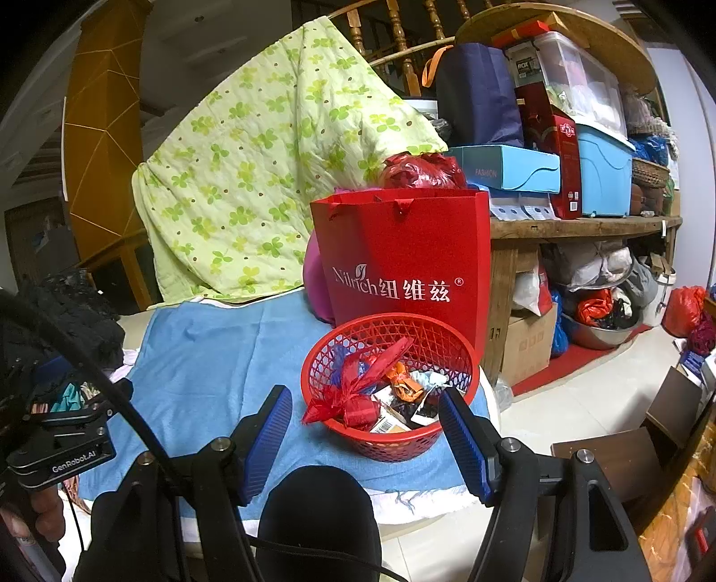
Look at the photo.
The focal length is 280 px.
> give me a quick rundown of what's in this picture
A gripper faces a red plastic basket of odds and ends on a blue cloth, with a big red shopping bag behind it, a green leafy-patterned sheet at the back and cluttered wooden shelving to the right.
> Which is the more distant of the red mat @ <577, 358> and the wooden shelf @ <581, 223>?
The red mat.
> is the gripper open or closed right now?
The gripper is open, with its two jaws well apart.
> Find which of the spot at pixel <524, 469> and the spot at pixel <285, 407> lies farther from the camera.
The spot at pixel <285, 407>.
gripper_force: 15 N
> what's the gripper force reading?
15 N
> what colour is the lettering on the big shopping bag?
white
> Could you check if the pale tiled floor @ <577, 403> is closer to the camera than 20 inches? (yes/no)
No.
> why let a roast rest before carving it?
Resting lets the juices settle back into the meat, so less runs out when you cut it.
